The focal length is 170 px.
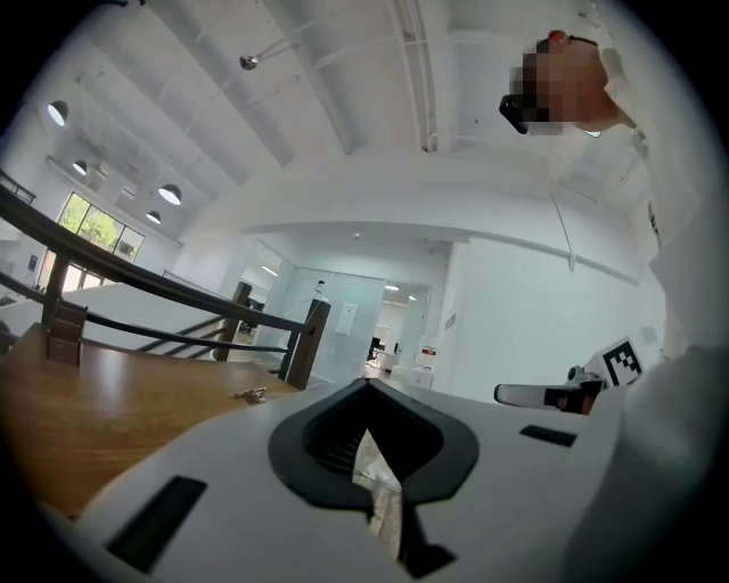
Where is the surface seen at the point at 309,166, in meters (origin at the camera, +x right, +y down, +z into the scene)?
(-0.905, -2.097, 2.374)

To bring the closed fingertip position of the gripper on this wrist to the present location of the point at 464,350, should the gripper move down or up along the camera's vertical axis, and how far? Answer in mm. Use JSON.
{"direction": "down", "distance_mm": 365}

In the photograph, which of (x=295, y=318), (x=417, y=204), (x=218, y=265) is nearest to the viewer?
(x=417, y=204)

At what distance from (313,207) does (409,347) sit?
3223 millimetres

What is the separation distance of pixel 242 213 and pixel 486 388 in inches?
163.20

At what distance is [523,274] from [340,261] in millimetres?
3526

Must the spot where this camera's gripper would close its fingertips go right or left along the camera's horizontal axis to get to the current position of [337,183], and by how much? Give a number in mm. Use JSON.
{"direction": "left", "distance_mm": 353}

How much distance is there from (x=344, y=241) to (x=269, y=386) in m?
3.883

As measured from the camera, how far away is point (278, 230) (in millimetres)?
2302

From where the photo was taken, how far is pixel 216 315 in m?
1.878

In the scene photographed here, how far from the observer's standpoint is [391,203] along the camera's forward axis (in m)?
1.656

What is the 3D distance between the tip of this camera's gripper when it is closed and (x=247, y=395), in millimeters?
651

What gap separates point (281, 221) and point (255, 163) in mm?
2111

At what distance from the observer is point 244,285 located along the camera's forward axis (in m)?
2.085

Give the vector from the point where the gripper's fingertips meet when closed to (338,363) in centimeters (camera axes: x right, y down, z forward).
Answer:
(-54.2, 142.9, 333.2)

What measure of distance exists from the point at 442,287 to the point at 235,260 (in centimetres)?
408.4

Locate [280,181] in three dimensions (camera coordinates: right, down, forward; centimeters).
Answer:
(-145.0, -195.6, 249.7)

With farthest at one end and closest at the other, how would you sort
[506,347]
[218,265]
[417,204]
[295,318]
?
[295,318]
[218,265]
[417,204]
[506,347]

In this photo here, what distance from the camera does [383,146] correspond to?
2032 mm

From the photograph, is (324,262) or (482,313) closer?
(482,313)

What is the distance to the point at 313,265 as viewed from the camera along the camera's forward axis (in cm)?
420.2

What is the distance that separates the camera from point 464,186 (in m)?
1.483

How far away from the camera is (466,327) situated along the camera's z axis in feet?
3.842

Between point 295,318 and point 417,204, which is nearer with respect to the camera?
point 417,204

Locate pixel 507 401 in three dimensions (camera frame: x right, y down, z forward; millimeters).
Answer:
(166, 125, 145)

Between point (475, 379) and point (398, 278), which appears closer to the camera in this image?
point (475, 379)

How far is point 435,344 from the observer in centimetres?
230.8
